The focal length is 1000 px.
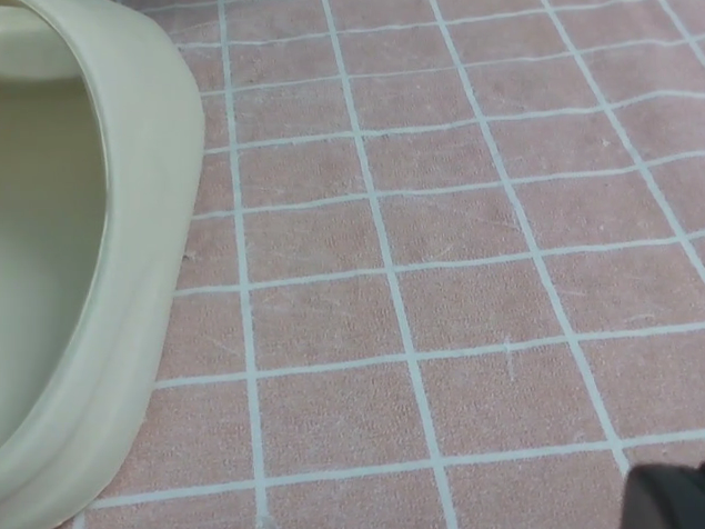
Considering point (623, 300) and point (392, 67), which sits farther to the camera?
point (392, 67)

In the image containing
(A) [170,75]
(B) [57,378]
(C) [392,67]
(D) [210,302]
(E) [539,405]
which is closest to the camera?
(B) [57,378]

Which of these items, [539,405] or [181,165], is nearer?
[539,405]

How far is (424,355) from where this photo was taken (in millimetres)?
307

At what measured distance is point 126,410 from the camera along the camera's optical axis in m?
0.28

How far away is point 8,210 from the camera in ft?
1.11

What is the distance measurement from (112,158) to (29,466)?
0.10m

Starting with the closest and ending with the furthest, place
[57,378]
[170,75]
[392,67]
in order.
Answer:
[57,378] < [170,75] < [392,67]

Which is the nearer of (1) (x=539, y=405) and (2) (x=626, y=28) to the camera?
(1) (x=539, y=405)

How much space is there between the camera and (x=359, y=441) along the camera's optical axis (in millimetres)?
283

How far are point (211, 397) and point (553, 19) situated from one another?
9.96 inches

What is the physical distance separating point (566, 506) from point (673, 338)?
0.07 meters

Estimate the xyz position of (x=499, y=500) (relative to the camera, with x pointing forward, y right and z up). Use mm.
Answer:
(267, 39, -62)

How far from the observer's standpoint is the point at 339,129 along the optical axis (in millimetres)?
400

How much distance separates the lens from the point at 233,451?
28.2 cm

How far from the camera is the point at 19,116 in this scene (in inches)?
14.98

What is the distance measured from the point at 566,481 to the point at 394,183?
0.14 m

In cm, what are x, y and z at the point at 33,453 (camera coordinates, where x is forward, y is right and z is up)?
(24.5, -7.9, -4.7)

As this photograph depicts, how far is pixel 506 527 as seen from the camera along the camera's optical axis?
10.26 inches

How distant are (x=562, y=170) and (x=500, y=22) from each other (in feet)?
0.36

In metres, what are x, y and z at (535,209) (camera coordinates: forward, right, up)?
(0.356, 0.063, 0.019)

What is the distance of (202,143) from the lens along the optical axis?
0.37 metres

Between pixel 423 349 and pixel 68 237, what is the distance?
12.1 cm
